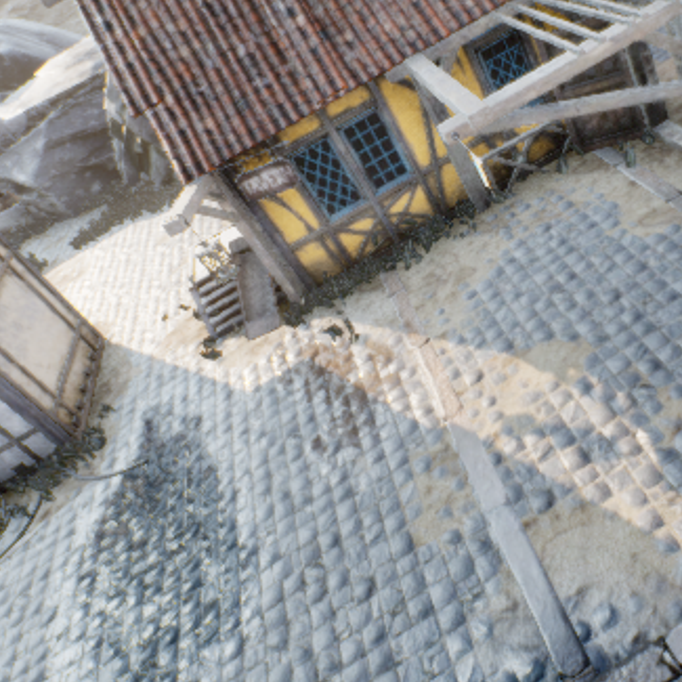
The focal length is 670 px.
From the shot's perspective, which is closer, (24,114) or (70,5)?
(24,114)

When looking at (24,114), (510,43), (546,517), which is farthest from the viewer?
(24,114)

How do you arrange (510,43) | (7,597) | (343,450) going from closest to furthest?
(343,450) → (510,43) → (7,597)

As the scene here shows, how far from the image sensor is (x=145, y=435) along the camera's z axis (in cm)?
1128

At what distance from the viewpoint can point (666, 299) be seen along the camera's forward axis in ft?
24.9

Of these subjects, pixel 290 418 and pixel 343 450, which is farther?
pixel 290 418

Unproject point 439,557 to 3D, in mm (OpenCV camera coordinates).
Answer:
(1037, 2096, 7048)

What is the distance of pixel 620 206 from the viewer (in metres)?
9.10

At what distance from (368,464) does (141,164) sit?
1449cm

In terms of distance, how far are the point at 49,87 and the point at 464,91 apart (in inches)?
925

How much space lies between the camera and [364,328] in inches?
405

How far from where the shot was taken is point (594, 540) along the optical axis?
6.26 m

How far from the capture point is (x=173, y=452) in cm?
1061

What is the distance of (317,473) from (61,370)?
6012mm

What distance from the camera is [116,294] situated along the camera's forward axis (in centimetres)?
1581

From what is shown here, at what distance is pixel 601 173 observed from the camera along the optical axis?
9.87m

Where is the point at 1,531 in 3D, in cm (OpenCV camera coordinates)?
(-485, 265, 1135)

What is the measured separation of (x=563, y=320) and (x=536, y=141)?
152 inches

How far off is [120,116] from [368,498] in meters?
14.9

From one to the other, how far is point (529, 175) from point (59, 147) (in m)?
16.0

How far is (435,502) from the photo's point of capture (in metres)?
7.50

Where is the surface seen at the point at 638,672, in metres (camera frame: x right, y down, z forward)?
(2.33, 2.52, 5.36)

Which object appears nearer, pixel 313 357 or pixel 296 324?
pixel 313 357
